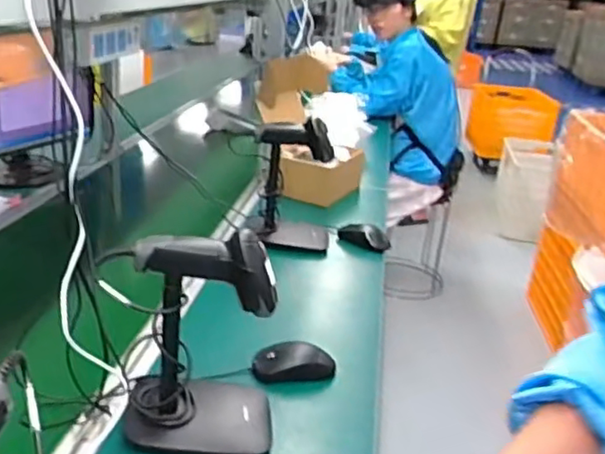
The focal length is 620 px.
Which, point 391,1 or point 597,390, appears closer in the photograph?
point 597,390

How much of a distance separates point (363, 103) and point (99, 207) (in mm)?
1261

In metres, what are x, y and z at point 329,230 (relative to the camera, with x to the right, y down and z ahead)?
(0.056, 0.007, 1.367)

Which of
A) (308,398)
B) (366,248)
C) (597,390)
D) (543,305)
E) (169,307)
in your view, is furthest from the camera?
(543,305)

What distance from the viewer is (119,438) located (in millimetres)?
679

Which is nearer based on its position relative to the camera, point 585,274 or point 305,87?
point 305,87

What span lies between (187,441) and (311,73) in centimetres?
126.2

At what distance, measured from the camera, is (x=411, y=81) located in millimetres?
2631

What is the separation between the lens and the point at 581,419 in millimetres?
501

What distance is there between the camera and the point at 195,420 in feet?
2.366

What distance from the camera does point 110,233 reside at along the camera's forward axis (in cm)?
184.0

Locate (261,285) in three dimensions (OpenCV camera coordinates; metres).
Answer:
(-0.044, 0.061, 0.646)

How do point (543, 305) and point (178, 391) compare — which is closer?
point (178, 391)

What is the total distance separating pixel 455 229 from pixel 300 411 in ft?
7.269

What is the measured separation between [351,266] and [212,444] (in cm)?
65.4

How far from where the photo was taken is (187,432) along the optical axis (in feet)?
2.326

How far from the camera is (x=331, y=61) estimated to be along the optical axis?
8.921ft

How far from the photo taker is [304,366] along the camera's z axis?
2.804 ft

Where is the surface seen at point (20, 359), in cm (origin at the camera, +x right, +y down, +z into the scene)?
(-20.4, 9.7, 43.2)

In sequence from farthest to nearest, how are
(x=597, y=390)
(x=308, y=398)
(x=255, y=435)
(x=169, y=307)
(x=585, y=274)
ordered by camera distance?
(x=585, y=274) → (x=308, y=398) → (x=255, y=435) → (x=169, y=307) → (x=597, y=390)

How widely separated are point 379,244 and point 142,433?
29.42 inches

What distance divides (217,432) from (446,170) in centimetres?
223.5

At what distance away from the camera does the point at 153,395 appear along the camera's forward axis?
71.4cm
